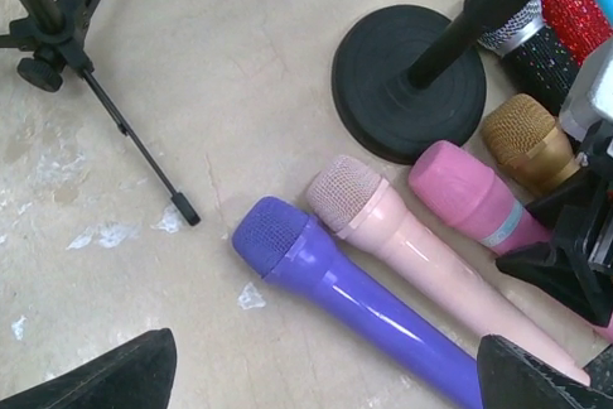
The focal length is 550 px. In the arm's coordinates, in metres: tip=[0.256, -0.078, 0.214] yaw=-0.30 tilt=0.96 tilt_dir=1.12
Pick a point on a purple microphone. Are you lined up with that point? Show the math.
Purple microphone: pixel (284, 244)
Spot straight below the gripper: (268, 324)
Gap right in the picture ≈ 0.004 m
Gap up in the picture ≈ 0.046 m
Picture right, in the arm's axes = (cos(yaw), sin(yaw)) = (cos(-0.30), sin(-0.30)) = (0.955, -0.296)
Picture up, in the arm's axes = (-sin(yaw), cos(yaw)) = (0.296, 0.955)
Move = gap right × picture right + gap up × picture up = 0.004 × (0.955, -0.296) + 0.046 × (0.296, 0.955) = (0.017, 0.043) m
Goal = tip + move = (0.256, -0.078) + (0.017, 0.043) = (0.273, -0.035) m
Length of the move = √(0.017² + 0.043²) = 0.046 m
Lined up (within 0.02 m)? 0.046 ≥ 0.02, so no
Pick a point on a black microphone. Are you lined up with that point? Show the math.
Black microphone: pixel (540, 66)
Spot straight below the gripper: (268, 324)
Gap right in the picture ≈ 0.176 m
Gap up in the picture ≈ 0.175 m
Picture right, in the arm's axes = (cos(yaw), sin(yaw)) = (cos(-0.30), sin(-0.30)) = (0.955, -0.296)
Picture up, in the arm's axes = (-sin(yaw), cos(yaw)) = (0.296, 0.955)
Move = gap right × picture right + gap up × picture up = 0.176 × (0.955, -0.296) + 0.175 × (0.296, 0.955) = (0.220, 0.115) m
Goal = tip + move = (0.256, -0.078) + (0.220, 0.115) = (0.476, 0.037) m
Length of the move = √(0.220² + 0.115²) = 0.248 m
Lined up (within 0.02 m)? 0.248 ≥ 0.02, so no
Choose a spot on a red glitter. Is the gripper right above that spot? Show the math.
Red glitter: pixel (574, 15)
Spot straight below the gripper: (268, 324)
Gap right in the picture ≈ 0.203 m
Gap up in the picture ≈ 0.214 m
Picture right, in the arm's axes = (cos(yaw), sin(yaw)) = (cos(-0.30), sin(-0.30)) = (0.955, -0.296)
Picture up, in the arm's axes = (-sin(yaw), cos(yaw)) = (0.296, 0.955)
Move = gap right × picture right + gap up × picture up = 0.203 × (0.955, -0.296) + 0.214 × (0.296, 0.955) = (0.257, 0.144) m
Goal = tip + move = (0.256, -0.078) + (0.257, 0.144) = (0.513, 0.066) m
Length of the move = √(0.257² + 0.144²) = 0.295 m
Lined up (within 0.02 m)? 0.295 ≥ 0.02, so no
